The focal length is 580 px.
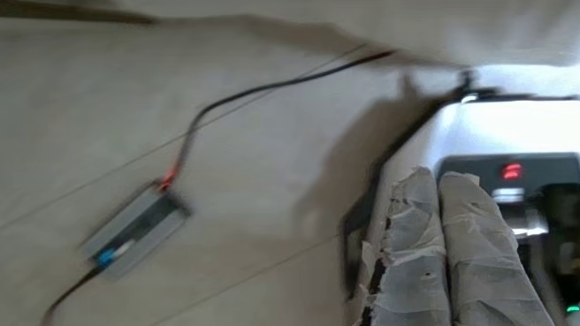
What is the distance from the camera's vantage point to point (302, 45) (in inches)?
45.57

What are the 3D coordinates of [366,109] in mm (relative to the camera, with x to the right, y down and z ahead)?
(158, -107, 1177)

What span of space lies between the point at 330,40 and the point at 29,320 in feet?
2.84

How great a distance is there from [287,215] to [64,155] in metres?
0.45

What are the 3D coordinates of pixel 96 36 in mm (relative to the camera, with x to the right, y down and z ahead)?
(-351, -232, 1183)

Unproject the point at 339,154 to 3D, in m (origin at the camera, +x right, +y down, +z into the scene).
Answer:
(0.104, -0.018, 1.195)

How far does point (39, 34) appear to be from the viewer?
47.05 inches

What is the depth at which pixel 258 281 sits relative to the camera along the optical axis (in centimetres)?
126.0

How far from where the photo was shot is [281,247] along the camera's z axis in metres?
1.24

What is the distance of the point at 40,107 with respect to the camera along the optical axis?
1.22m

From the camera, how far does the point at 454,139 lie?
936 mm

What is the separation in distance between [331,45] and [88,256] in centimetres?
63.9

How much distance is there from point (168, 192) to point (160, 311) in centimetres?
27.5

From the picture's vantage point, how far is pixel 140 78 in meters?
1.19

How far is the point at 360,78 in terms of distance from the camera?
45.90 inches

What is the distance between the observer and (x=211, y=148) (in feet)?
3.96

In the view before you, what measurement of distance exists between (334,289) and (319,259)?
0.08m

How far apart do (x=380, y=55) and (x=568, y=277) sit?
558mm
